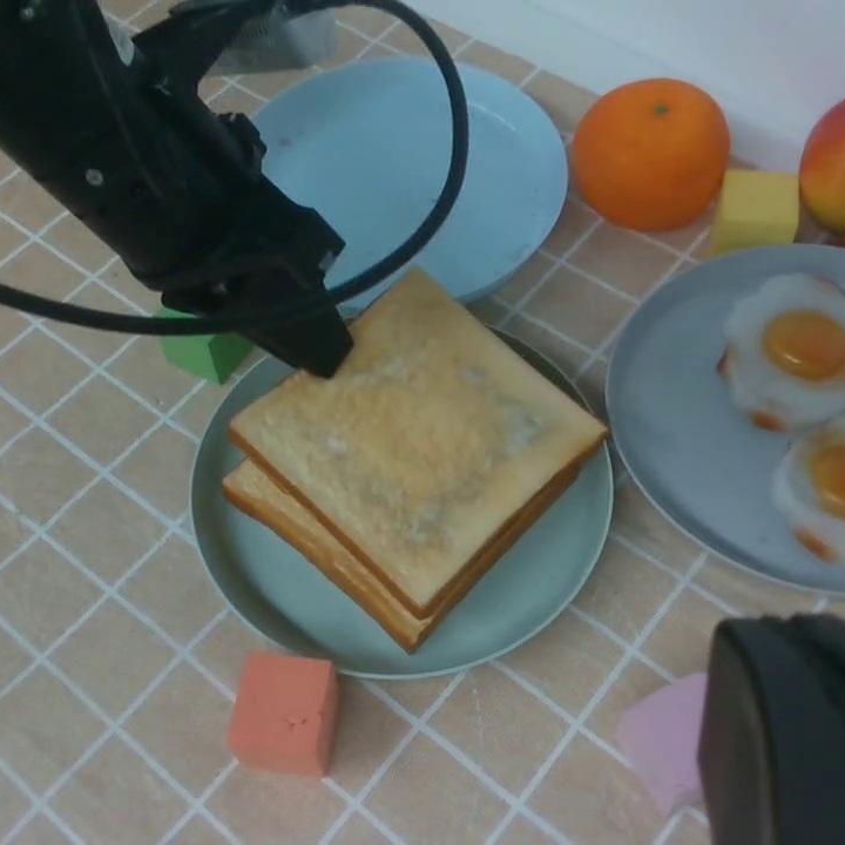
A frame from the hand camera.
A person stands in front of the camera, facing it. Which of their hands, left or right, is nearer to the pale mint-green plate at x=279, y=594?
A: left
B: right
B: right
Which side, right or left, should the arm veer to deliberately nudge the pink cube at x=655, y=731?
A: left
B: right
B: right
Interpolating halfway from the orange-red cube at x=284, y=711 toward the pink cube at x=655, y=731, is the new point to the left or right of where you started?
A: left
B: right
B: right
